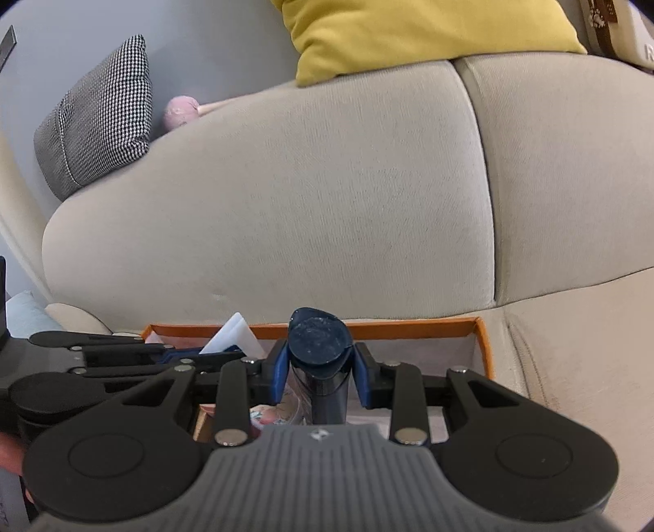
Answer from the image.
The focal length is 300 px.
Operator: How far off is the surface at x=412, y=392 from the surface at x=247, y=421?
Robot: 43 mm
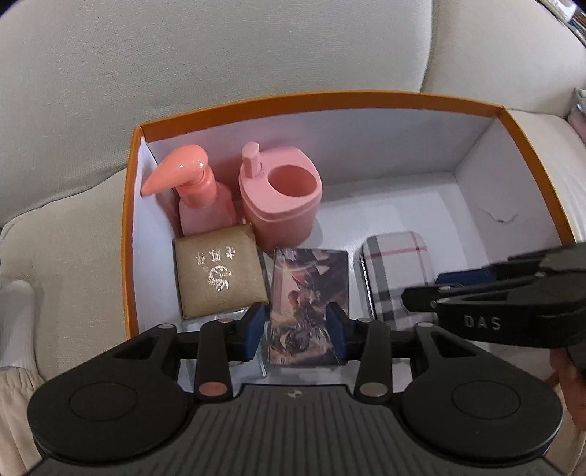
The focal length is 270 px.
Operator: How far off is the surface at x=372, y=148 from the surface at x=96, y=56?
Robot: 278 mm
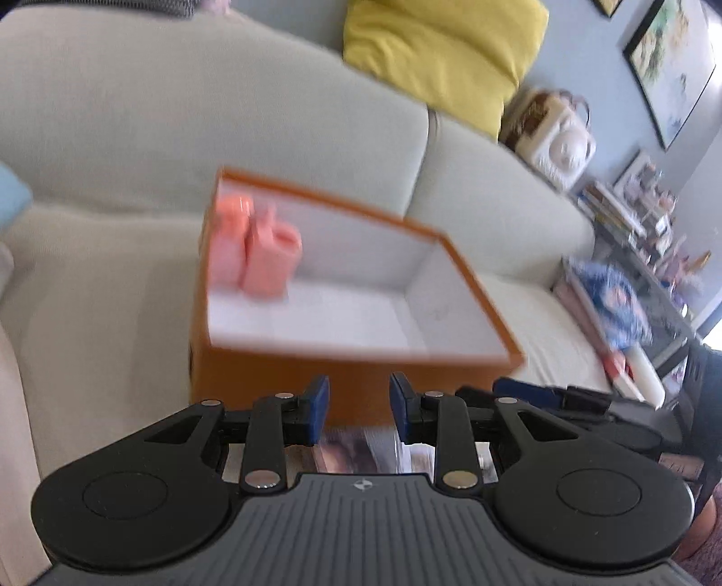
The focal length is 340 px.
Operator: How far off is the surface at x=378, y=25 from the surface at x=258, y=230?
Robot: 427 mm
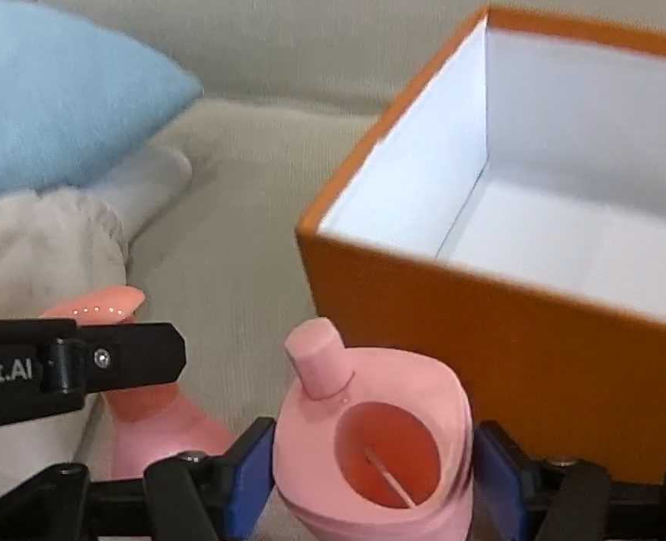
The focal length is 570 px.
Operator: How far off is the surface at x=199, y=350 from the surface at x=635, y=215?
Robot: 271 mm
